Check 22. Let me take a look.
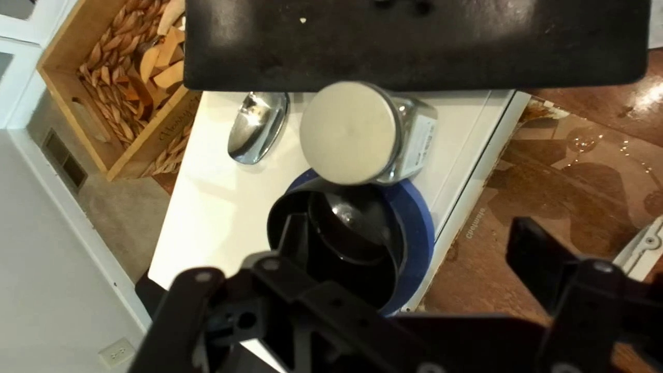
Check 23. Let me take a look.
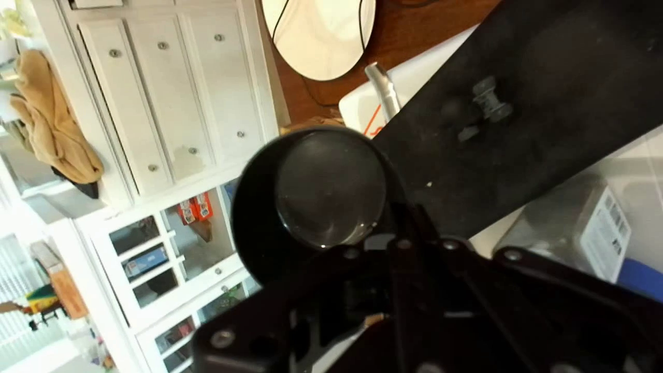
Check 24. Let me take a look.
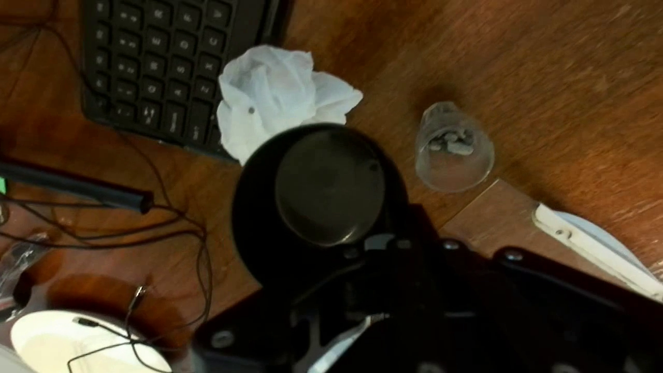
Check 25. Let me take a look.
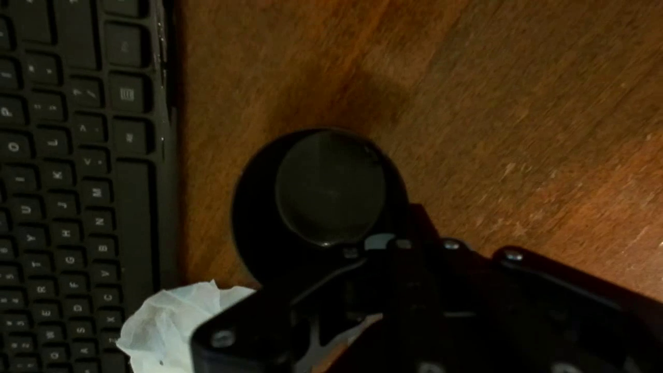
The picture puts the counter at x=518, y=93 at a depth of 226 millimetres.
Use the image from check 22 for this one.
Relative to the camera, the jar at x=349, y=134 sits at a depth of 153 millimetres.
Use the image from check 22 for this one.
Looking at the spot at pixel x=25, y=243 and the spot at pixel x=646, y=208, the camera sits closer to the spot at pixel x=646, y=208.
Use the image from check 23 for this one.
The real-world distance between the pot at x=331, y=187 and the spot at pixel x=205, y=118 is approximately 1633 millimetres.
